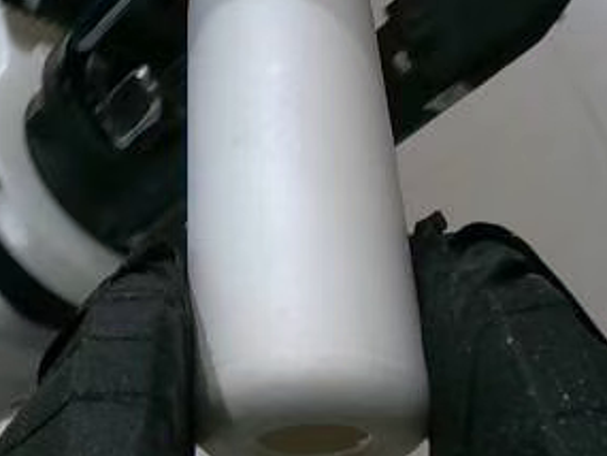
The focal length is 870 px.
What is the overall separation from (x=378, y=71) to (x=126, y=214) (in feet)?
0.215

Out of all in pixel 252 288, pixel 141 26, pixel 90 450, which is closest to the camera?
pixel 90 450

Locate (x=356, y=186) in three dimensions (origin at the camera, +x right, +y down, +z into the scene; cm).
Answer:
(0.6, -0.5, 9.8)

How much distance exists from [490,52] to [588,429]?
0.104 meters

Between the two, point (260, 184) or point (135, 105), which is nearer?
point (260, 184)

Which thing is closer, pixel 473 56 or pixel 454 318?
pixel 454 318

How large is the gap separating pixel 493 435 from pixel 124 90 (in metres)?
0.096

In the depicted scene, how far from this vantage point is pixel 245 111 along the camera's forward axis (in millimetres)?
103

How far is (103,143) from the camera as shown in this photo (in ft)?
0.502

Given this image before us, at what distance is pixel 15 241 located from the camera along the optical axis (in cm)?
16.5

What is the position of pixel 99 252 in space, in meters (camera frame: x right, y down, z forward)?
(-0.040, 0.005, 0.166)

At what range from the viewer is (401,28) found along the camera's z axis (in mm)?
173

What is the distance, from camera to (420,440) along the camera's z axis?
9.0 cm

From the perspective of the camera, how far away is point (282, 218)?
9.4 centimetres

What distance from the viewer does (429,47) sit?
6.59 inches

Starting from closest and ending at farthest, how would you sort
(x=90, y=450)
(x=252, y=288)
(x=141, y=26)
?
1. (x=90, y=450)
2. (x=252, y=288)
3. (x=141, y=26)

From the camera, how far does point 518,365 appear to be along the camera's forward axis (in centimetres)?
7.3

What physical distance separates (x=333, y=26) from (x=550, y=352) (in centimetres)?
5.6

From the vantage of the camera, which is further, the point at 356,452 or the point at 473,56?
the point at 473,56

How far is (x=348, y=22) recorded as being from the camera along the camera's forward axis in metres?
0.114

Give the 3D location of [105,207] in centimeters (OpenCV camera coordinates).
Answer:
(-3.8, -0.4, 16.1)

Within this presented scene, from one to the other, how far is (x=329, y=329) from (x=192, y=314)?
0.62 inches

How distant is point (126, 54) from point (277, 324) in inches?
3.03
